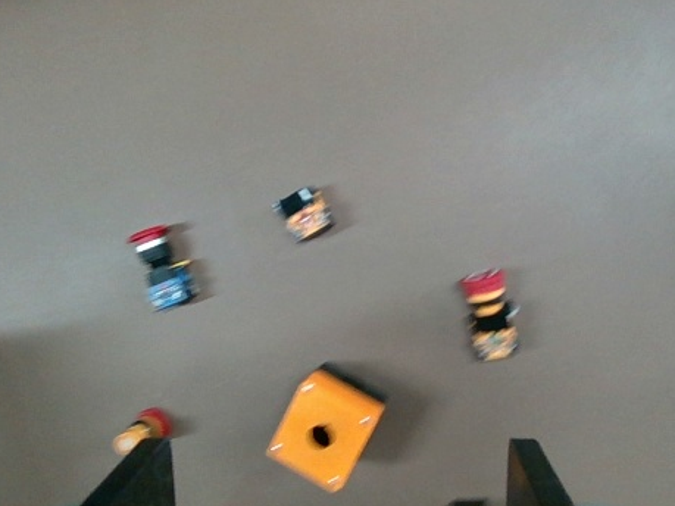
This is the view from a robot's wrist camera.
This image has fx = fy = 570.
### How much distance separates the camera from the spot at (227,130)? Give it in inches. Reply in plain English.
The depth of the spot at (227,130) is 22.1 inches.

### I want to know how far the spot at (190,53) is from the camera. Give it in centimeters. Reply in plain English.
In camera coordinates, the spot at (190,53) has a depth of 56.4 centimeters.

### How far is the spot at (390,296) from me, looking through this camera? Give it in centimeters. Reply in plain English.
Measured from the camera, the spot at (390,296) is 53.2 centimeters away.

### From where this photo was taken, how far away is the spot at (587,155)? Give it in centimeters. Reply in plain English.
The range from the camera to the spot at (587,155) is 47.7 centimeters.

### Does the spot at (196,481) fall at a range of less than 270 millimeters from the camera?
no

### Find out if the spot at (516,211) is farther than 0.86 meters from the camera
no

